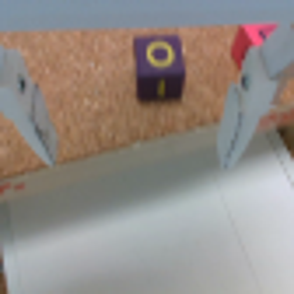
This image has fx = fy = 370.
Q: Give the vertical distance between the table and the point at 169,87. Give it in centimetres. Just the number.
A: 1.8
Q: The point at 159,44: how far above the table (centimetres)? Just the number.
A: 3.4
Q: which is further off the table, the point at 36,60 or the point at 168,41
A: point at 168,41
